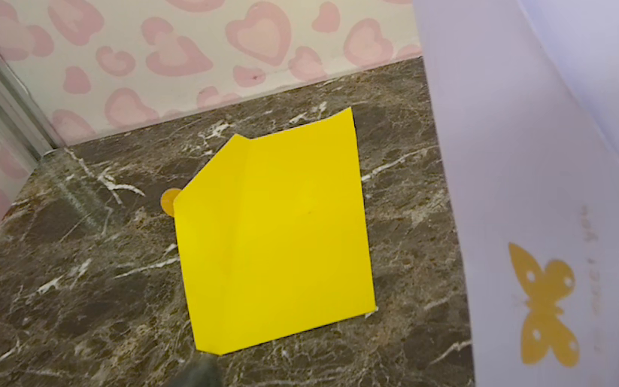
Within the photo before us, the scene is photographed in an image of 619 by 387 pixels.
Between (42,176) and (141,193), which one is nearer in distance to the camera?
(141,193)

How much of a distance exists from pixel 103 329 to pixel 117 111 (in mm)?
292

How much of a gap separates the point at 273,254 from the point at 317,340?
0.085 metres

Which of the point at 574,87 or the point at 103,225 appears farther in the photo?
the point at 103,225

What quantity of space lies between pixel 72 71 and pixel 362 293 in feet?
1.433

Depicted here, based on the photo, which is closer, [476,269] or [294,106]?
[476,269]

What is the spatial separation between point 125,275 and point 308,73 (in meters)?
0.274

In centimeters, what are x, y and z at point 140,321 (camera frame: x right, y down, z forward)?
(-12.0, 8.5, 44.2)

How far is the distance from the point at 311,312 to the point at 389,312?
5.7 centimetres

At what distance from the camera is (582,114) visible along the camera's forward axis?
0.082 meters

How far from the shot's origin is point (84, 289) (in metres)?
0.488

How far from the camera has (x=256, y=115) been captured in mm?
573

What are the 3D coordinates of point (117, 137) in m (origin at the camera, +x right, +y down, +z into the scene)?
(-0.206, -0.065, 0.627)

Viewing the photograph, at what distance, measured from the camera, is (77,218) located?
1.808ft

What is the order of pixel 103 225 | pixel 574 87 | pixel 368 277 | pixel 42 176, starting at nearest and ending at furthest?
pixel 574 87, pixel 368 277, pixel 103 225, pixel 42 176

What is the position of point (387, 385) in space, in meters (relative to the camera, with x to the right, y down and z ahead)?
(0.053, 0.109, 0.337)

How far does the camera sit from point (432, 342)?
0.341m

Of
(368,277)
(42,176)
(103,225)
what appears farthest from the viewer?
(42,176)

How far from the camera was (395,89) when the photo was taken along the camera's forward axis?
1.720 ft

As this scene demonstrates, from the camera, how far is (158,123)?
2.072ft

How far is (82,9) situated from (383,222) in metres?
0.392

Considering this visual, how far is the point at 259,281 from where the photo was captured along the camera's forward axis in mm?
422

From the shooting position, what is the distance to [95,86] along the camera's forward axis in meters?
0.640
